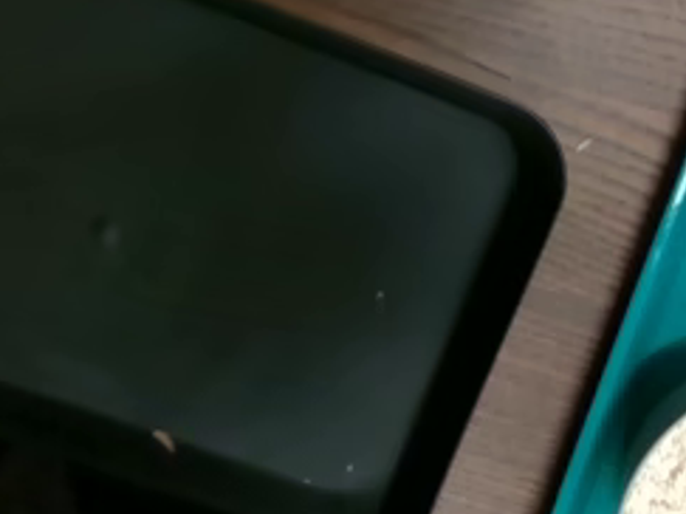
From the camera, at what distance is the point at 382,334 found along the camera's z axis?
0.335 meters

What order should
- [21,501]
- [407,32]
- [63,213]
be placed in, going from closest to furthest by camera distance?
1. [21,501]
2. [407,32]
3. [63,213]

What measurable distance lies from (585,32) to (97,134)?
170mm

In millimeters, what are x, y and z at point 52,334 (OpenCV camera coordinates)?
(-98, 26, 344)

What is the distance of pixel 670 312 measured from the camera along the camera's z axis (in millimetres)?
323

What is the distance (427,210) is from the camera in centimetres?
32.3

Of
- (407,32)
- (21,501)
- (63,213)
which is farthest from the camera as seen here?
(63,213)

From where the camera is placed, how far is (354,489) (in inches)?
13.77

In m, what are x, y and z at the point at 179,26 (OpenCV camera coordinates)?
(-0.053, -0.077, 0.315)

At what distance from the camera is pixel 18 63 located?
322 millimetres

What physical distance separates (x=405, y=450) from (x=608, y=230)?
10.9cm

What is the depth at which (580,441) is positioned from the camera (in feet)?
1.086

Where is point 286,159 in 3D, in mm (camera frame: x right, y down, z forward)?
(-18, -34, 323)

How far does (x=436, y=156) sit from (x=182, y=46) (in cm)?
9.3

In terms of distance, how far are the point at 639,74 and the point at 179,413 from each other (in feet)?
0.664

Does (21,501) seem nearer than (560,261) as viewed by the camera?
Yes

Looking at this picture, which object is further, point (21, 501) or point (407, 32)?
point (407, 32)

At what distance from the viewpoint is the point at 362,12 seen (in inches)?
12.23

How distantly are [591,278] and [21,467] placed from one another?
0.259 meters

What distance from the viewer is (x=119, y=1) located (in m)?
0.314

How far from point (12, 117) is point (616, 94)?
0.672 ft

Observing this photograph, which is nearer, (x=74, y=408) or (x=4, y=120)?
(x=4, y=120)

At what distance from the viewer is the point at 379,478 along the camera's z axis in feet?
1.142
